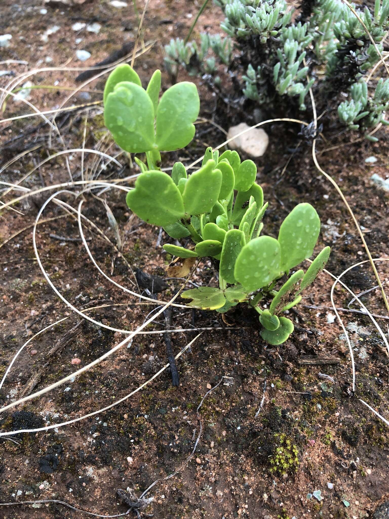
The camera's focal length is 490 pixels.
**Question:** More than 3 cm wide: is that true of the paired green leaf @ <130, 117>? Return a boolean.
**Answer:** False

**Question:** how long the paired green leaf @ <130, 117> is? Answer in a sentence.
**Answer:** The maximum extent of the paired green leaf @ <130, 117> is roughly 2.6 cm.

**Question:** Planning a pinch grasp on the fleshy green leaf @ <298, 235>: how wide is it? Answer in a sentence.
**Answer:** The fleshy green leaf @ <298, 235> measures 1.5 cm across.

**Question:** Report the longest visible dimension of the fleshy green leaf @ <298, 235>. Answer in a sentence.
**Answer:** Along its longest axis, the fleshy green leaf @ <298, 235> measures 2.8 cm.

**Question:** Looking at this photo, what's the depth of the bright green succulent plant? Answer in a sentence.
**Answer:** The bright green succulent plant has a depth from the camera of 20.2 cm.

